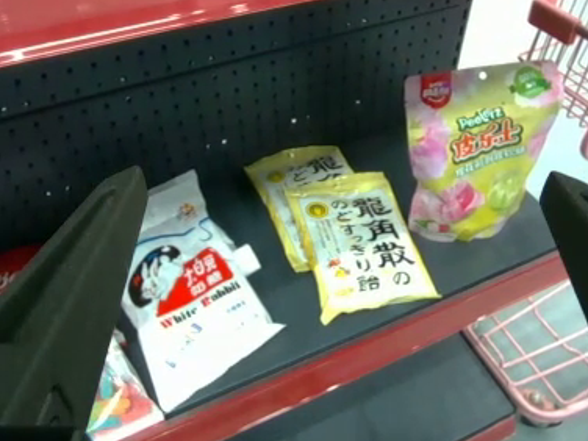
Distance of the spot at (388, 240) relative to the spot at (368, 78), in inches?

9.0 in

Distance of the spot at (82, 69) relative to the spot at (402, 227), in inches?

15.1 in

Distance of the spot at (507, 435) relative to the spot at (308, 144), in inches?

24.0 in

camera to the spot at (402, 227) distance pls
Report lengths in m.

0.588 m

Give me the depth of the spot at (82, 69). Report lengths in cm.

52.1 cm

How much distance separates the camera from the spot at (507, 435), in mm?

869 mm

